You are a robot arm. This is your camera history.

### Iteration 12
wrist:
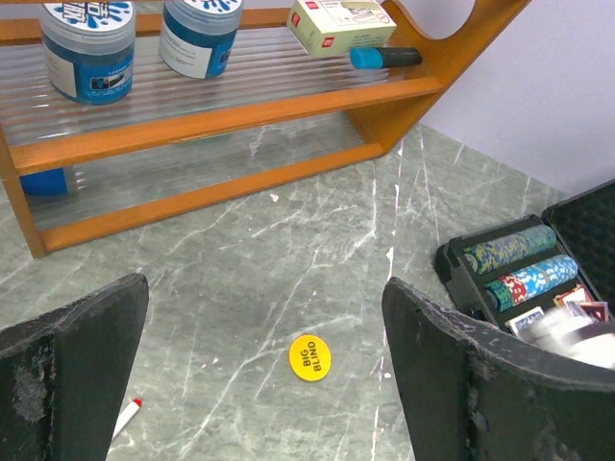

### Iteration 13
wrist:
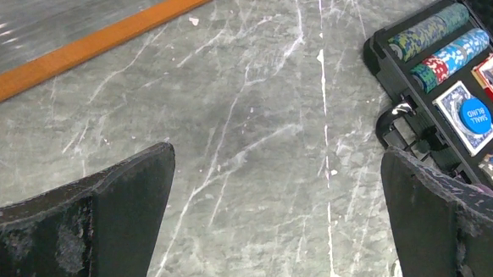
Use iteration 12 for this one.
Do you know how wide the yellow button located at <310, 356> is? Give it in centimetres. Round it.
Approximately 5 centimetres.

